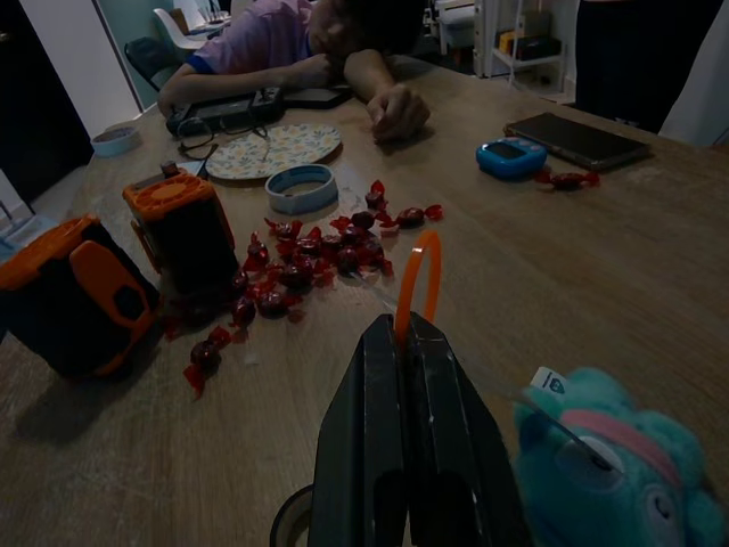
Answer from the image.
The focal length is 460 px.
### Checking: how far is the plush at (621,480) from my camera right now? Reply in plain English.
Looks like 16.9 cm.

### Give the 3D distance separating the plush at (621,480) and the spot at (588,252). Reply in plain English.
Around 22.9 cm.

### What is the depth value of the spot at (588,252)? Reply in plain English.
Its depth is about 36.2 cm.

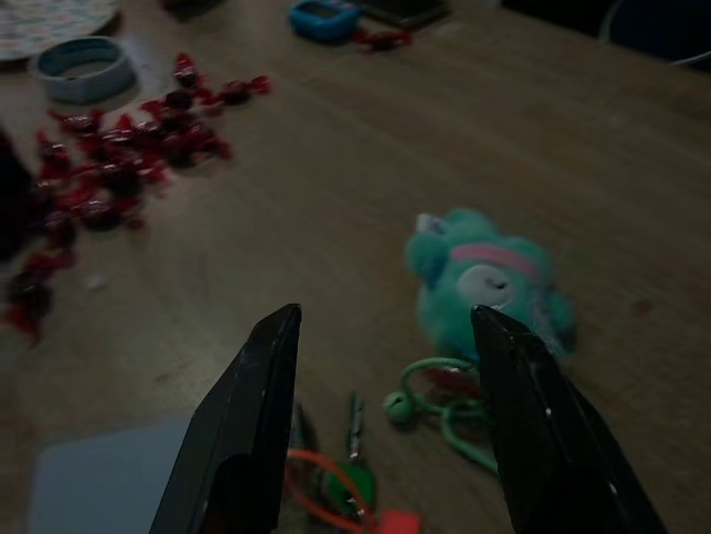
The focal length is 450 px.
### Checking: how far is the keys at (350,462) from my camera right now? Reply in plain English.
Looks like 19.8 cm.

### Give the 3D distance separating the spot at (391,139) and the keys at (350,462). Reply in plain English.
Around 23.8 cm.

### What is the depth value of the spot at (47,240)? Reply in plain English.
Its depth is about 28.5 cm.

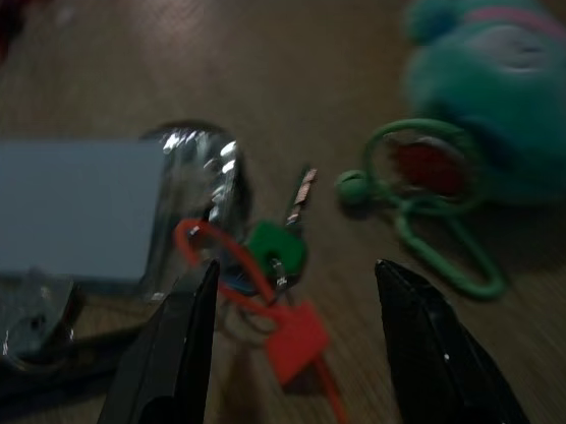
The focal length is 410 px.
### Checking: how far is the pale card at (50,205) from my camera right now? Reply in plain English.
Looks like 15.3 cm.

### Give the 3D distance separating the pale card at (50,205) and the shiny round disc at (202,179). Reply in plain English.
Around 5.8 cm.

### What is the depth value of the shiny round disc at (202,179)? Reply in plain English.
Its depth is about 16.0 cm.

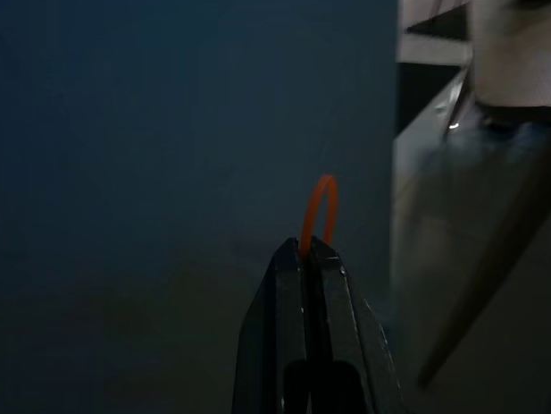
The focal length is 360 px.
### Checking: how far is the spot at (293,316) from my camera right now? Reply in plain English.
Looks like 7.3 cm.

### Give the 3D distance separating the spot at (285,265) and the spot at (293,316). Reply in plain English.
Around 1.6 cm.

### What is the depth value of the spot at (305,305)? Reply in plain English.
Its depth is about 8.0 cm.

